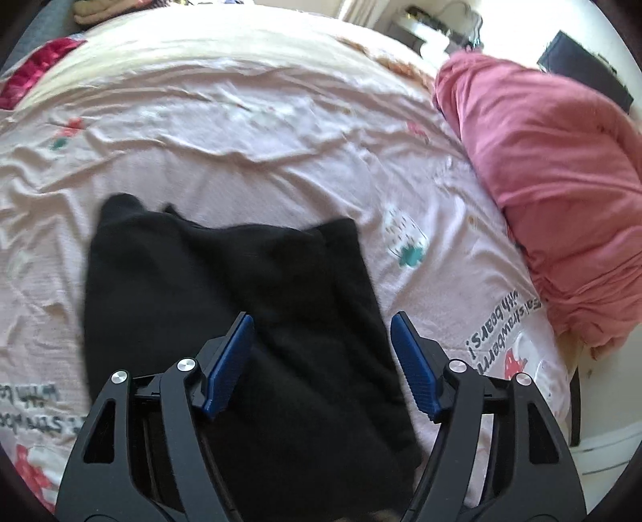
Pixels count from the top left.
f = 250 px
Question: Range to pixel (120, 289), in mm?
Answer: Close to 112 mm.

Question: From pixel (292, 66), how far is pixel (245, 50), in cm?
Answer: I'd say 16.5 cm.

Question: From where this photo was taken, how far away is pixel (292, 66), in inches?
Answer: That's 13.9 in.

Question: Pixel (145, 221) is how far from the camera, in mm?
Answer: It's roughly 135 mm from the lens.

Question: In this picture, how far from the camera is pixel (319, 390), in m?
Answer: About 0.134 m from the camera.

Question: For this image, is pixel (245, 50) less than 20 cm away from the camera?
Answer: no

